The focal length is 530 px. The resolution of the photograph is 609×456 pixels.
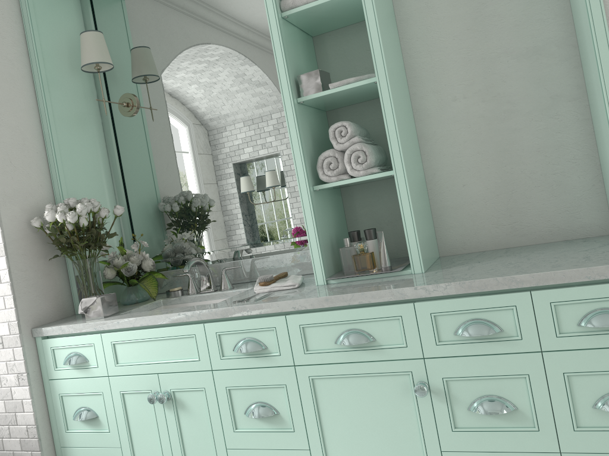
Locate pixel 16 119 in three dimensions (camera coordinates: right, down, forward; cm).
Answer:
(-156, -47, 286)

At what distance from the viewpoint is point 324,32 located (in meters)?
2.78

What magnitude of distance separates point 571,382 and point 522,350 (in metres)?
0.18

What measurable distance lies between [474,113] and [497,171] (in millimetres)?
299

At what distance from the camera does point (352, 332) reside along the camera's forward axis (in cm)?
205

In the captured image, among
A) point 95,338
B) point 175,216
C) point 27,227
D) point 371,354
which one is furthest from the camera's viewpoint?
point 175,216

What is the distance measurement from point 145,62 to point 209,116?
22.4 inches

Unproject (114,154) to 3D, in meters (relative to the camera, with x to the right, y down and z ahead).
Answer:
(-1.21, -0.33, 3.35)

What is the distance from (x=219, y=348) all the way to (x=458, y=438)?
103 centimetres

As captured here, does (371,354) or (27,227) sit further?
(27,227)

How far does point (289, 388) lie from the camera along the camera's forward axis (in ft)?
7.16

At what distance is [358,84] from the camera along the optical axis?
7.62 ft

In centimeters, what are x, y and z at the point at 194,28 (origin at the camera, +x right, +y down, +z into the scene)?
(-64, -104, 308)

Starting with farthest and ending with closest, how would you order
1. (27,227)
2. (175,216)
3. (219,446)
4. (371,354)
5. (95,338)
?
(175,216), (27,227), (95,338), (219,446), (371,354)

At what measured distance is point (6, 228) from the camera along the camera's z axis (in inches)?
106

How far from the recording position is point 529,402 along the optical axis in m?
1.83

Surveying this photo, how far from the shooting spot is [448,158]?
2584 millimetres

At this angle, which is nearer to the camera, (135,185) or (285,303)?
(285,303)

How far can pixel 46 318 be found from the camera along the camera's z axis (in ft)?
9.26

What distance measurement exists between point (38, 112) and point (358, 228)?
1.93 metres

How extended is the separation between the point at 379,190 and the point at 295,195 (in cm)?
47

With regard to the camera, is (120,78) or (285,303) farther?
(120,78)

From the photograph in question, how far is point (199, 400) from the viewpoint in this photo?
93.1 inches
